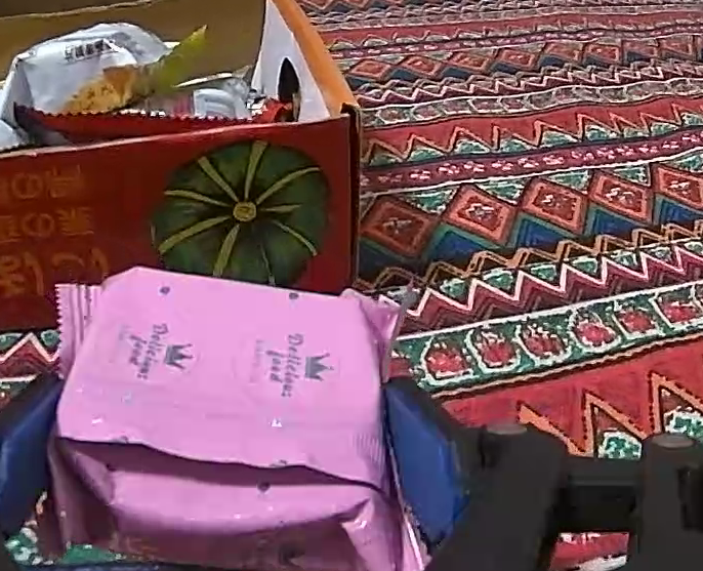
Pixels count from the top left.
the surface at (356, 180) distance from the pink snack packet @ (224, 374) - 0.128 m
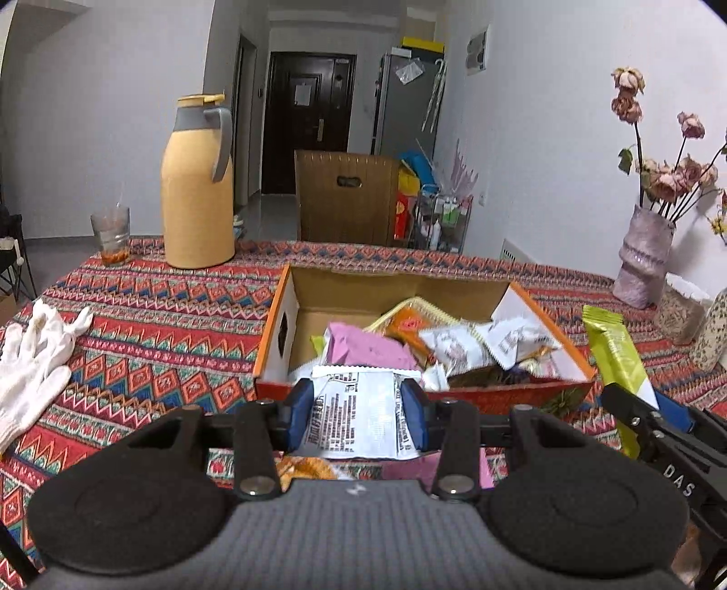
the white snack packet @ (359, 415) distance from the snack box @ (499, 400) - 0.184 m
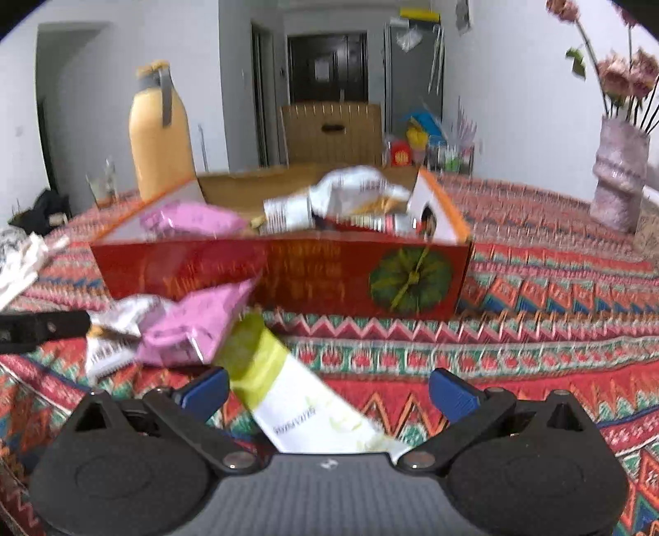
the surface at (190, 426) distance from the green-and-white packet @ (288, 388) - 0.094 m
